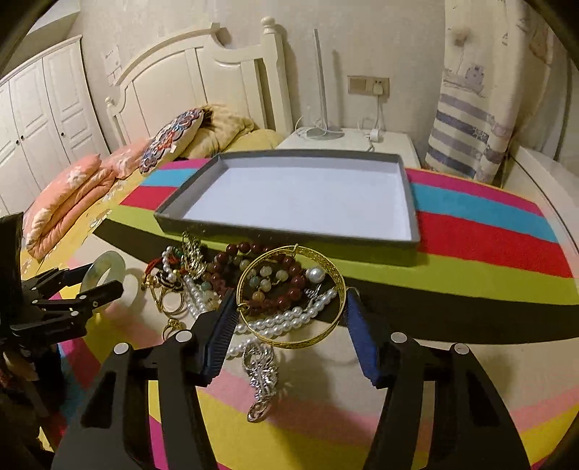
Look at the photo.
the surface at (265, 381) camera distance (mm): 119
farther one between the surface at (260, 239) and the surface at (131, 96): surface at (131, 96)
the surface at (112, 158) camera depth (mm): 1094
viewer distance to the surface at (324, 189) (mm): 277
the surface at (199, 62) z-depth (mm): 788
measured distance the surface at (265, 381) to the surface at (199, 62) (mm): 1273
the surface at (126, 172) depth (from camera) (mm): 976
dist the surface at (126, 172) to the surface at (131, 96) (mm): 666
